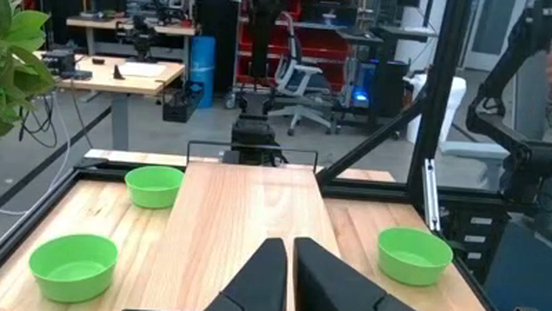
How distant is the wooden table at (247,213) from point (117,64)?
Answer:
Approximately 1.946 m.
Range to the wooden table at (247,213)?
Answer:
The wooden table at (247,213) sits about 0.549 m away.
Estimate the distance between the camera and point (117,64).
Answer:
Looks like 2.256 m.
Work out how far point (21,69) is from the camera's viewpoint.
Answer:
0.323 m or so.
Check whether point (239,154) lies at a greater depth than point (0,293). Write 1 for yes and 0 for no.
Answer:
1
Is point (501,231) farther from the camera than point (338,225)? Write 1 for yes and 0 for no.
Answer:
1
